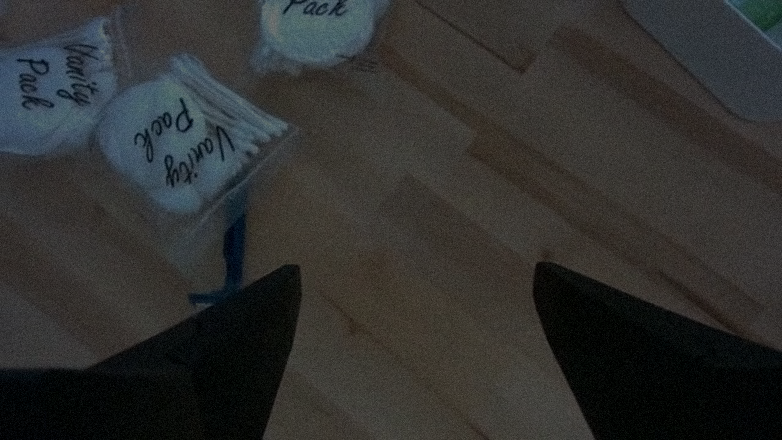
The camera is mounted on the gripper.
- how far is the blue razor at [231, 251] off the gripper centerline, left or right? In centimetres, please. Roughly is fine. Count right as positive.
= -11
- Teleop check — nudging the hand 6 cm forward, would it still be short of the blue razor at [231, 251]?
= Yes.
